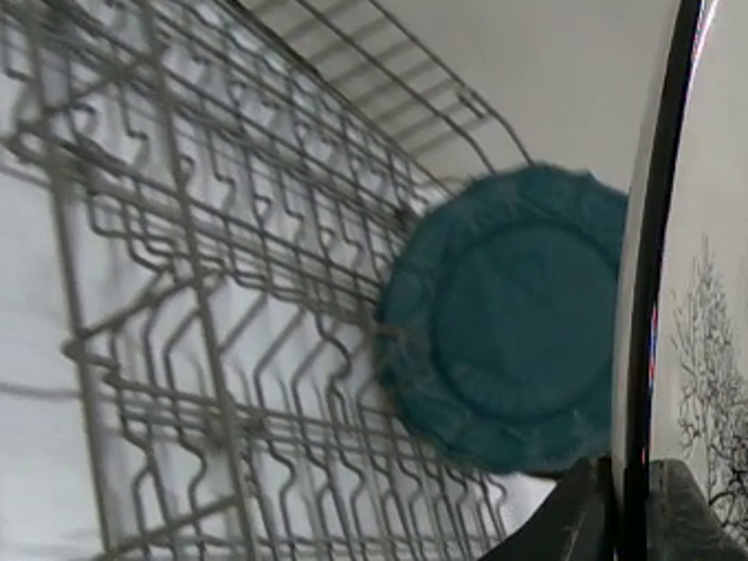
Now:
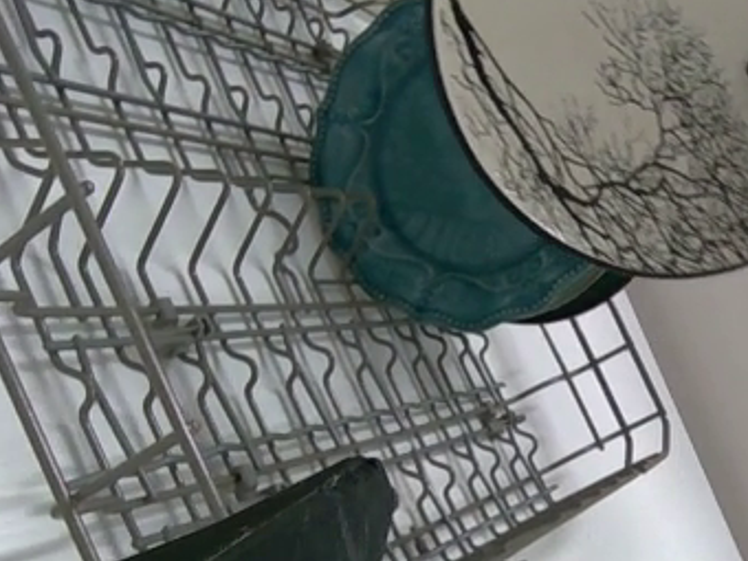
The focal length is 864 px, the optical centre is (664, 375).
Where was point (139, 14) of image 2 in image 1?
[262, 157]
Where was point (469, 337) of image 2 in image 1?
[489, 487]
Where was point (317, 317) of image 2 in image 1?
[356, 440]
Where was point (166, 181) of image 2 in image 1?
[252, 295]
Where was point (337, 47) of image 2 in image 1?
[416, 211]
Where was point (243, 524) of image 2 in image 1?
on the gripper
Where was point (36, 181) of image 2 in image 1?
[147, 273]
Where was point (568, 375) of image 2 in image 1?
hidden
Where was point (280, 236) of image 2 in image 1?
[337, 362]
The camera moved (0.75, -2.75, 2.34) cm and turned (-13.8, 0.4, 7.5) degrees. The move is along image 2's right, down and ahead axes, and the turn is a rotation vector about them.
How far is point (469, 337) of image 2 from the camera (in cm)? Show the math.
Same point in image 1: (489, 487)
Lens distortion: small
Corrected for the turn = (489, 487) rotated by (13.8, -0.4, -7.5) degrees = (486, 301)
Disparity in y = 301 − 337 = -36 px
Pixels from centre = 301 − 375 = -74 px
Depth = (focal length × move down − pixels from centre × move ahead) ÷ disparity = (864 × (-2.75) − (-74) × 2.34) ÷ (-36) = (-2376 − (-173.16)) ÷ (-36) = -2202.84 ÷ (-36) = 61.2 cm
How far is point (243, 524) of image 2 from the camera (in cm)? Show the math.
Same point in image 1: it moves with the camera, so can't triangulate
Depth ≈ 10.8 cm
